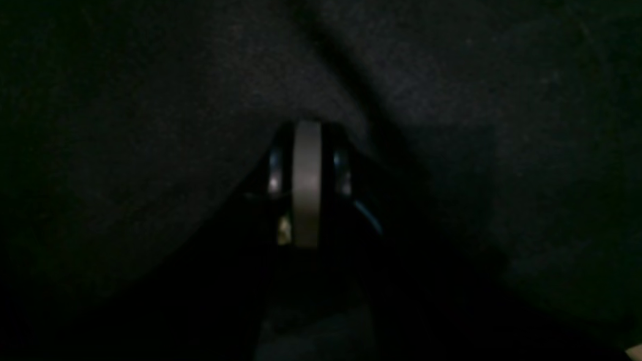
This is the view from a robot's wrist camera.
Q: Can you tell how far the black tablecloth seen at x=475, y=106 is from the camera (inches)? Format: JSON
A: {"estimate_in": 3.9}
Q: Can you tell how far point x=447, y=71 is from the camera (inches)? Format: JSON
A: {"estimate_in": 3.8}
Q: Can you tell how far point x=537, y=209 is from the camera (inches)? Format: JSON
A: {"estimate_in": 4.2}
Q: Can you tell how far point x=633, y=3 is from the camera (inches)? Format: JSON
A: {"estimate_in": 3.5}
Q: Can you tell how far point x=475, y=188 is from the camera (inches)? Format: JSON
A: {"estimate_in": 4.2}
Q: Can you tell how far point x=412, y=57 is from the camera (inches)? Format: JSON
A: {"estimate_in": 3.8}
